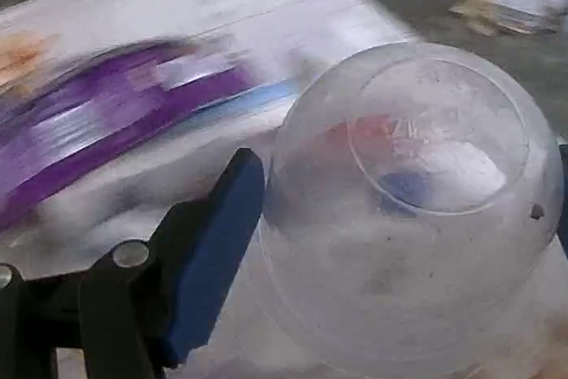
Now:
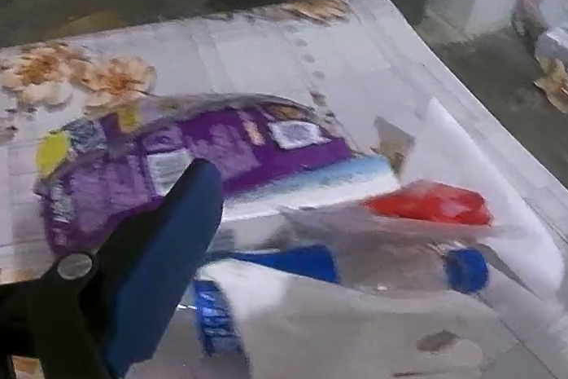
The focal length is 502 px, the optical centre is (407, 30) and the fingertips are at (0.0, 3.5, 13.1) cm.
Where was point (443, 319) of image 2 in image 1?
[381, 252]
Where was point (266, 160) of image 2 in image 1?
[158, 104]
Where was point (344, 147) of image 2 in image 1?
[240, 77]
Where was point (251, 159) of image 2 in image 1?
[144, 106]
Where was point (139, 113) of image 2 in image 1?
[34, 81]
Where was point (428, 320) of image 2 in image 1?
[369, 254]
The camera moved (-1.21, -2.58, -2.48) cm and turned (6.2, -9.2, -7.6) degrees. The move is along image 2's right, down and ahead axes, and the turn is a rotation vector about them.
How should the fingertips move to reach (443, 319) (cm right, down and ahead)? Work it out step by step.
Same point in image 1: (381, 252)
Lens distortion: too large to triangulate
Estimated depth ≈ 22.6 cm
Right of the camera ≈ 1.8 cm
Down from the camera ≈ 14.8 cm
From the fingertips = (right, down, depth) - fingertips = (1.8, 14.8, 22.6) - (0.0, 3.5, 13.1) = (1.8, 11.3, 9.5) cm
Would the fingertips close on that exact spot? no
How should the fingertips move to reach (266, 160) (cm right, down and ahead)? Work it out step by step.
Same point in image 1: (158, 104)
Lens distortion: too large to triangulate
Estimated depth ≈ 27.2 cm
Right of the camera ≈ -8.0 cm
Down from the camera ≈ 7.4 cm
From the fingertips = (right, down, depth) - fingertips = (-8.0, 7.4, 27.2) - (0.0, 3.5, 13.1) = (-8.0, 3.9, 14.1) cm
Would the fingertips close on that exact spot? no
